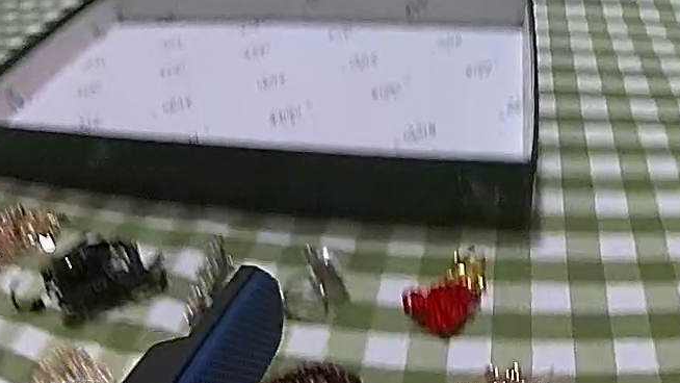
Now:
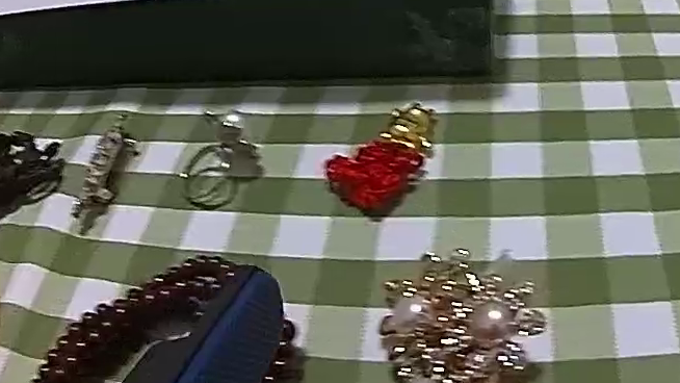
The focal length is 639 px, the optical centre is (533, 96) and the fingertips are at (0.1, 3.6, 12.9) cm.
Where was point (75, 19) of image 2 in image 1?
[172, 149]
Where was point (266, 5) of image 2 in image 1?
[345, 163]
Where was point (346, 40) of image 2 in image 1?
[409, 192]
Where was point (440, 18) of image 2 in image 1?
[487, 180]
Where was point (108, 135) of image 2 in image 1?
[211, 256]
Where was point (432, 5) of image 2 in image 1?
[481, 173]
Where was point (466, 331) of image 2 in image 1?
out of view
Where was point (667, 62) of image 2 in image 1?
[665, 219]
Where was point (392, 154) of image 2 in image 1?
[457, 291]
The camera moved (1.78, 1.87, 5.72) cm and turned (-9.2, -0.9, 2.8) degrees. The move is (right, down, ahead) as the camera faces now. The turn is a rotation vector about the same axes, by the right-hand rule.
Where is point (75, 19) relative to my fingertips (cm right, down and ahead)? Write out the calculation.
In image 1: (172, 149)
Lens distortion: too large to triangulate
Depth by eye ≈ 18.7 cm
Right of the camera ≈ -16.7 cm
Down from the camera ≈ -2.8 cm
From the fingertips = (right, down, depth) - fingertips = (-16.7, -2.8, 18.7) - (0.1, 3.6, 12.9) = (-16.8, -6.4, 5.8) cm
Between the fingers? no
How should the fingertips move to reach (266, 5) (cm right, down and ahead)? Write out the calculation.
In image 1: (345, 163)
Lens distortion: too large to triangulate
Depth by eye ≈ 19.0 cm
Right of the camera ≈ -8.5 cm
Down from the camera ≈ -2.9 cm
From the fingertips = (right, down, depth) - fingertips = (-8.5, -2.9, 19.0) - (0.1, 3.6, 12.9) = (-8.6, -6.5, 6.1) cm
Between the fingers? no
